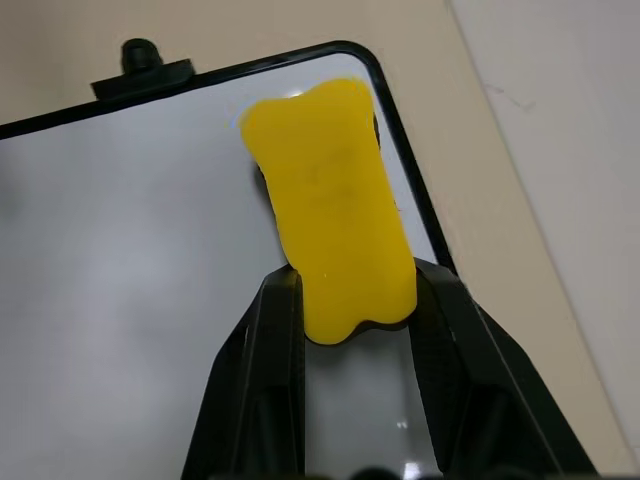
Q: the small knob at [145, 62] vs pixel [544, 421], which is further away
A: small knob at [145, 62]
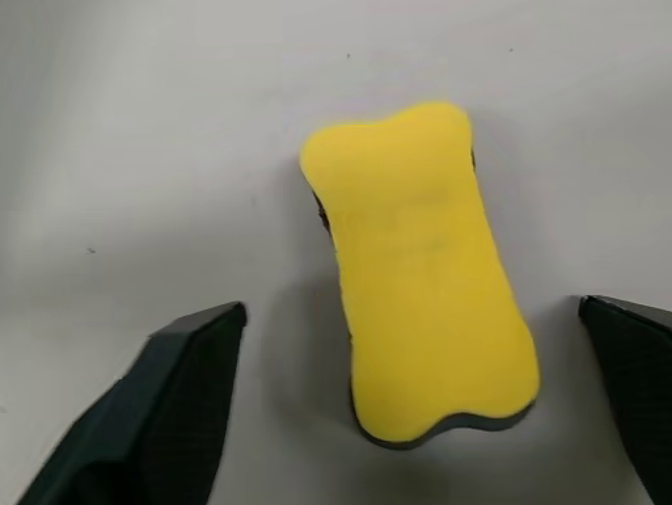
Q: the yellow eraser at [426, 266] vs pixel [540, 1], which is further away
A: pixel [540, 1]
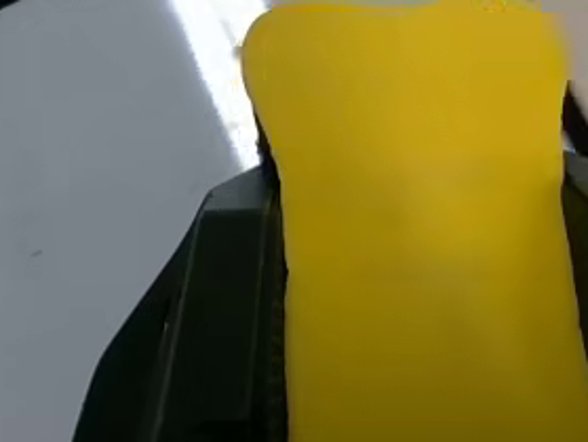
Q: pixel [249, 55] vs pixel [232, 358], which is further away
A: pixel [249, 55]
